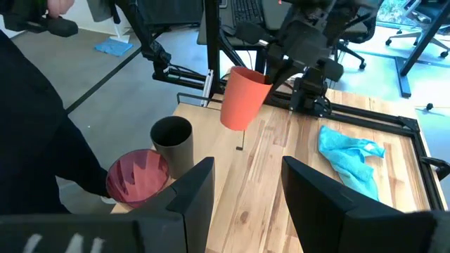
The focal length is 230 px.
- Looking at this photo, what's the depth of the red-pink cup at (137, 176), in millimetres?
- 347 mm.
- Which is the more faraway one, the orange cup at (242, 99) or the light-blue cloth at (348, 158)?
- The farther one is the light-blue cloth.
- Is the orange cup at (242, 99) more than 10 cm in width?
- No
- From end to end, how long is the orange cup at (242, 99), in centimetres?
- Roughly 11.4 cm.
